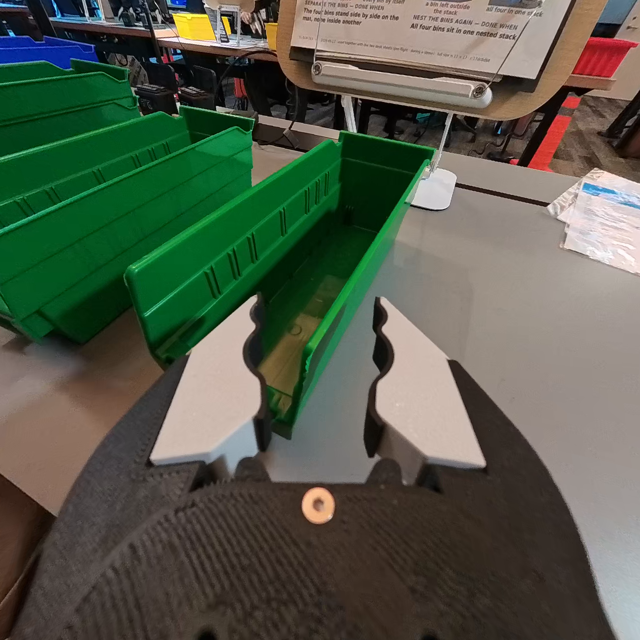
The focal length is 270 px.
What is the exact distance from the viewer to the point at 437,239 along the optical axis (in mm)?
352

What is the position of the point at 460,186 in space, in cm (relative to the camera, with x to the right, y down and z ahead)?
(24.4, -23.2, 46.6)

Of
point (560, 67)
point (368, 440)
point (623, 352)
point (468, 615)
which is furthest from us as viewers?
point (560, 67)

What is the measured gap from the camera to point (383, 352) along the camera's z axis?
10.3 cm

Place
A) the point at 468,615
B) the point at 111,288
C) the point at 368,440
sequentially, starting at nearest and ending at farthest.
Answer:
the point at 468,615, the point at 368,440, the point at 111,288

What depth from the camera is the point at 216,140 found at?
0.269 metres

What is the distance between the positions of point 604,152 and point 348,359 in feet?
14.923

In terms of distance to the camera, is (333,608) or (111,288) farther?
(111,288)

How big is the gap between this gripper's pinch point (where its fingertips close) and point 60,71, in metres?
0.479

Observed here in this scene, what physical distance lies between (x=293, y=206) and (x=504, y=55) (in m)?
0.271

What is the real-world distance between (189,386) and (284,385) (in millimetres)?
129

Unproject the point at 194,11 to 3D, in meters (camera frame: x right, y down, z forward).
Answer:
(-1.128, -2.768, 2.407)

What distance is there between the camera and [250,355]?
9.7cm

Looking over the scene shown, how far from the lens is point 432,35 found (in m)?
0.287

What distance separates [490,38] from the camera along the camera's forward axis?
27.3cm

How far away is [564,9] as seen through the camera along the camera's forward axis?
25.1 centimetres

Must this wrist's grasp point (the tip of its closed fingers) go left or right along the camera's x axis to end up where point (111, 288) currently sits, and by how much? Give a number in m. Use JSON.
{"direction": "left", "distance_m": 0.173}

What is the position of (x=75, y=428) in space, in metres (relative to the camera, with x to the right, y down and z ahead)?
(-0.163, 0.072, 0.179)

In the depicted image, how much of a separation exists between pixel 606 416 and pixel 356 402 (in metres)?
0.190

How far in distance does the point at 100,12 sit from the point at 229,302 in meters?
3.080

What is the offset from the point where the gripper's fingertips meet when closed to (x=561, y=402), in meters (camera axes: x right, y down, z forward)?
(0.188, 0.079, 0.056)

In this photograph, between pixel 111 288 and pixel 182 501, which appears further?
pixel 111 288

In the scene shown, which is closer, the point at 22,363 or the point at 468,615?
the point at 468,615

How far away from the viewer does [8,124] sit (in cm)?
26.5

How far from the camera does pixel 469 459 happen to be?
0.201 ft

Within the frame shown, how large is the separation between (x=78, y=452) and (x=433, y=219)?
1.457 feet

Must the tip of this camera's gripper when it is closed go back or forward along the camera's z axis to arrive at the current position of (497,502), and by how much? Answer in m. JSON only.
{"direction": "back", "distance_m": 0.099}
